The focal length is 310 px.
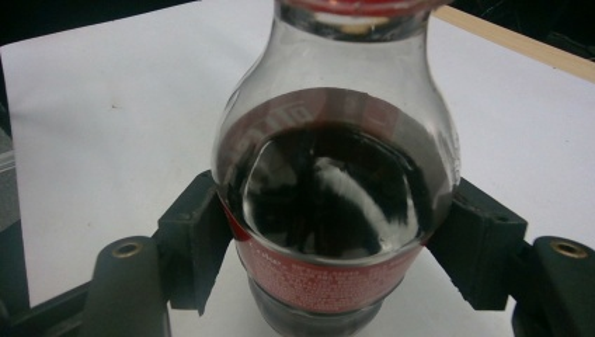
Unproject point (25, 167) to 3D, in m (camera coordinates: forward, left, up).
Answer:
(0.247, 0.221, 0.000)

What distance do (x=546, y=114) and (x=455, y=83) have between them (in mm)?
83

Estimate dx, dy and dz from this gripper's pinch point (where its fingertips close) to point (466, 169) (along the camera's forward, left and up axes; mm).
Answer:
(123, -122, 6)

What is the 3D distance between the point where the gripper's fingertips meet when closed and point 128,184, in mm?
181

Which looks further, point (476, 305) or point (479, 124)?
point (479, 124)

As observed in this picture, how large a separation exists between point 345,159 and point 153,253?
0.148 feet

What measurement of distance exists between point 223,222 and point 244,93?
0.038 meters

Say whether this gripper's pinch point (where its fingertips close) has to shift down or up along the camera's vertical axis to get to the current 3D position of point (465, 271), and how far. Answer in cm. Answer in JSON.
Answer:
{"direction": "down", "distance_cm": 2.0}

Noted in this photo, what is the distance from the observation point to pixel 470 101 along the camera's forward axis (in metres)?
0.291

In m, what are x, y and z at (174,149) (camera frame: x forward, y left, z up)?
(0.254, 0.102, 0.015)

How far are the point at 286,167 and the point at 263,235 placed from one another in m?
0.017

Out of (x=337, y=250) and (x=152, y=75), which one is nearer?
(x=337, y=250)

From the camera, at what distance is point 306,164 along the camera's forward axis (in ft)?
0.218

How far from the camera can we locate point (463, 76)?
0.321 m

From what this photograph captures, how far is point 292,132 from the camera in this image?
0.067 m

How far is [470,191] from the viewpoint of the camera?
85 mm

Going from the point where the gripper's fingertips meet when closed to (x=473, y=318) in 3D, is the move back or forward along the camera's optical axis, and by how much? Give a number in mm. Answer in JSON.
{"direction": "forward", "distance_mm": 52}

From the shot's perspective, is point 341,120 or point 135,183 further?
point 135,183

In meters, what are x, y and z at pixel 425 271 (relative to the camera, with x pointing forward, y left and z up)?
(0.182, -0.077, -0.062)

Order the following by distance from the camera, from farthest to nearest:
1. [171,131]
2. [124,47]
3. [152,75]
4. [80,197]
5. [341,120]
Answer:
[124,47], [152,75], [171,131], [80,197], [341,120]

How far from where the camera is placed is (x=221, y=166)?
3.04 inches

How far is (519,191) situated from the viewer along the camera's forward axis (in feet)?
0.721

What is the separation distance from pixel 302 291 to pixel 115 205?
194 mm

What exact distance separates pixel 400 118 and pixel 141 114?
28.1cm

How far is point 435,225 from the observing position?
0.075 meters

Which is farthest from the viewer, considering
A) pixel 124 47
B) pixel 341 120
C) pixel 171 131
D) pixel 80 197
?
pixel 124 47

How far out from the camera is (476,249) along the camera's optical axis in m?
0.074
